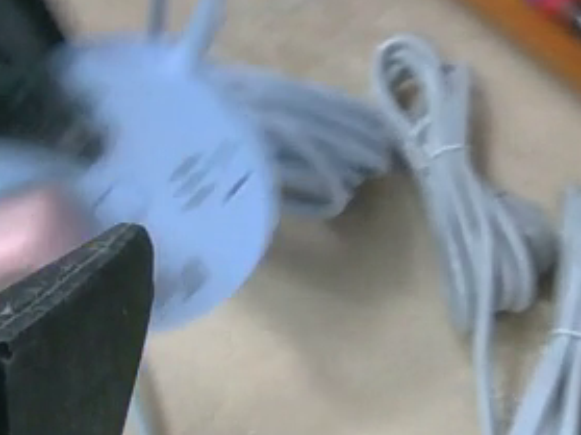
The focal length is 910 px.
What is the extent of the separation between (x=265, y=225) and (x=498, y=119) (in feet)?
0.652

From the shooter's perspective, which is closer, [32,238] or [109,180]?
[32,238]

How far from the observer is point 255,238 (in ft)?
1.085

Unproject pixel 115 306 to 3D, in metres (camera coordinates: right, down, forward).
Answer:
(-0.025, 0.013, 0.136)

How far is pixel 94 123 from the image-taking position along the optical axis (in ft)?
1.012

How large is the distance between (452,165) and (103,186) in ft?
0.590

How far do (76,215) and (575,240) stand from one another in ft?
0.683

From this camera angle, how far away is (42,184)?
1.031ft

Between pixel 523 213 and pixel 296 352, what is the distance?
12.7 centimetres

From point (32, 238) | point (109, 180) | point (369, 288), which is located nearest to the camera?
point (32, 238)

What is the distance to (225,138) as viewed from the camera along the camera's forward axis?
315mm

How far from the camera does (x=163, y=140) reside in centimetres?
31.4

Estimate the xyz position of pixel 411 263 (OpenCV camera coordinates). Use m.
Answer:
(0.061, 0.023, 0.449)

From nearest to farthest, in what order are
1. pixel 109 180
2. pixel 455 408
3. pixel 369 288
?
1. pixel 109 180
2. pixel 455 408
3. pixel 369 288

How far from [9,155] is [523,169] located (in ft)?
0.838

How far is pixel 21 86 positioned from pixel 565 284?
0.228 m

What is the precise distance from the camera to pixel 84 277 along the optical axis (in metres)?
0.124

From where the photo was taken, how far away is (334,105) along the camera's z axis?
1.403 ft

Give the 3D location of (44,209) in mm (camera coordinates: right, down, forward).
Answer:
(-76, -3, 298)

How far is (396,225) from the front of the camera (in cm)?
46.2

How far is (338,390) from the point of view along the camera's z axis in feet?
1.399
